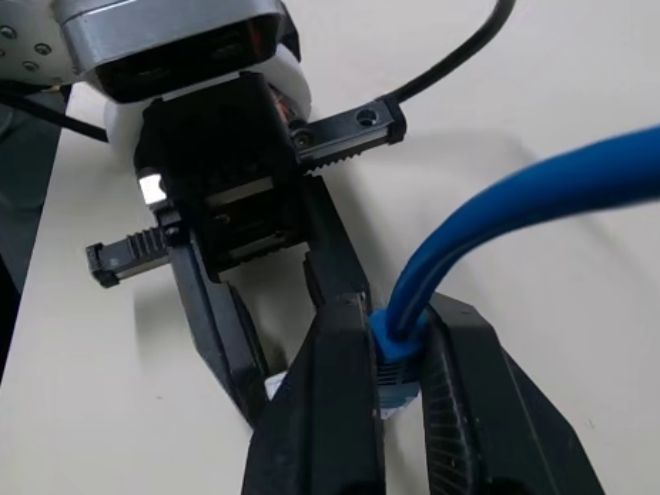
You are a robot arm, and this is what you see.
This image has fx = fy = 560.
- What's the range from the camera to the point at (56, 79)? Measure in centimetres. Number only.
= 20.5
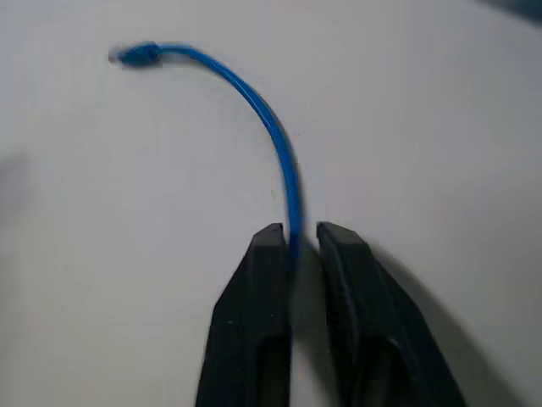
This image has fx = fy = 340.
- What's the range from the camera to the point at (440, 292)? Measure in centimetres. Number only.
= 8.7
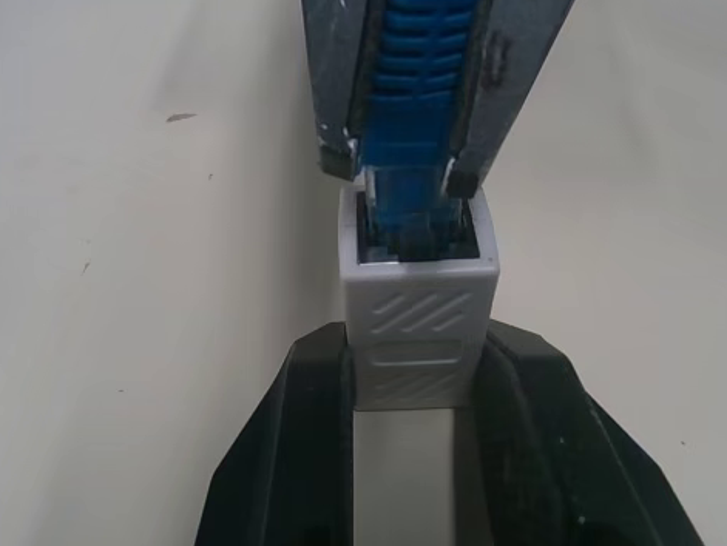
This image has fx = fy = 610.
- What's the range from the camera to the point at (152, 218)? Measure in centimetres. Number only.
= 13.1
